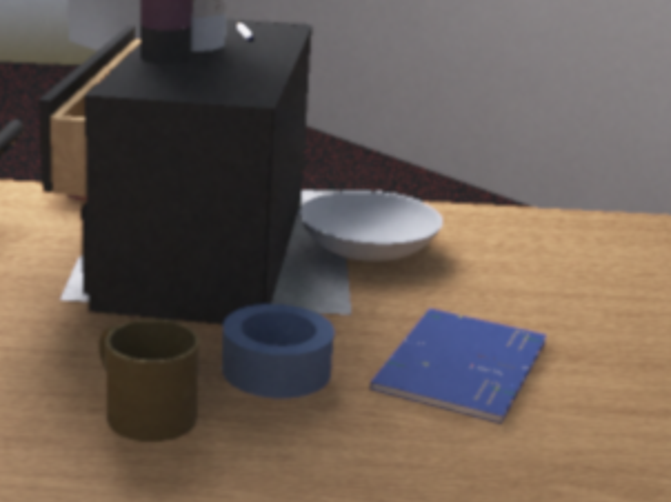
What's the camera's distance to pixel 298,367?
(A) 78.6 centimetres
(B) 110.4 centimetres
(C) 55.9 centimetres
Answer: (B) 110.4 centimetres
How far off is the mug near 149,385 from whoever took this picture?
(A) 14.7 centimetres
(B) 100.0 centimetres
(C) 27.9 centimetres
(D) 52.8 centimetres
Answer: (B) 100.0 centimetres
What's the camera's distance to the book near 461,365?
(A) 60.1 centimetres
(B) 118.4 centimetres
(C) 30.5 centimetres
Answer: (B) 118.4 centimetres
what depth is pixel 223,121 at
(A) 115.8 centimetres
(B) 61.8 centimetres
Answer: (A) 115.8 centimetres
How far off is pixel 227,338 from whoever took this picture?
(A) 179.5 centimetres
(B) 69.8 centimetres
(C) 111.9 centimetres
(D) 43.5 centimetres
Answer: (C) 111.9 centimetres
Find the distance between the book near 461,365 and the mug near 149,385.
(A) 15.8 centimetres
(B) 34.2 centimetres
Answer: (B) 34.2 centimetres
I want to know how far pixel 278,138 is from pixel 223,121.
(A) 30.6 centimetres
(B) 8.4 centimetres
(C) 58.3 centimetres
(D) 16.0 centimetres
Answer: (B) 8.4 centimetres
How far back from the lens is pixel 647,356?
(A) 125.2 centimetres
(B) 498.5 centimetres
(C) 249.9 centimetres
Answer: (A) 125.2 centimetres
